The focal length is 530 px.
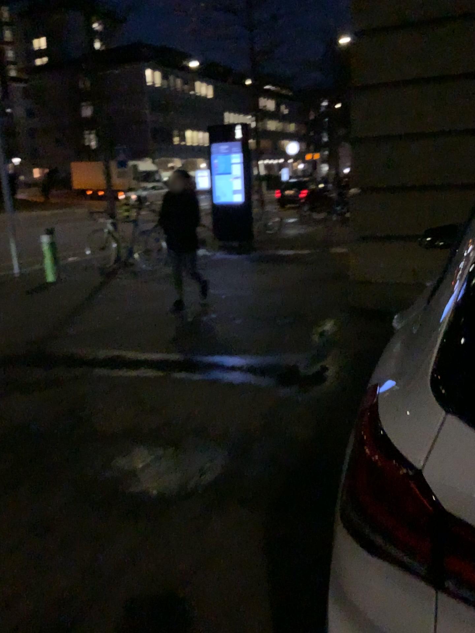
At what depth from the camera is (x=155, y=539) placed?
221cm

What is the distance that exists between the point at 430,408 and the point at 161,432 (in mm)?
2476

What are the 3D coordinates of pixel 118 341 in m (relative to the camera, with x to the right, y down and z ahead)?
(-1.07, 0.29, 4.84)

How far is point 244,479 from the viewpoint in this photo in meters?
2.63

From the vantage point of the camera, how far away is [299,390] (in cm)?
375

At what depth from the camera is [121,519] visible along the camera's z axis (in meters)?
2.34

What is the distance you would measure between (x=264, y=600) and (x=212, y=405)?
171cm

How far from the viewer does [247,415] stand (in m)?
3.36

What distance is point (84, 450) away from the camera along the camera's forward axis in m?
2.93

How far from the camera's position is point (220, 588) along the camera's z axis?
1.93 meters

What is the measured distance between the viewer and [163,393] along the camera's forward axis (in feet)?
12.2

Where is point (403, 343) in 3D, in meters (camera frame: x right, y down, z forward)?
(0.36, 0.07, 1.15)

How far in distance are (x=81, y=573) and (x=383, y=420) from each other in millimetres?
1614

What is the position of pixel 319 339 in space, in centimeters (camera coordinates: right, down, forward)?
(74, 26, 478)

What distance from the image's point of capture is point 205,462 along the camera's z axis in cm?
280
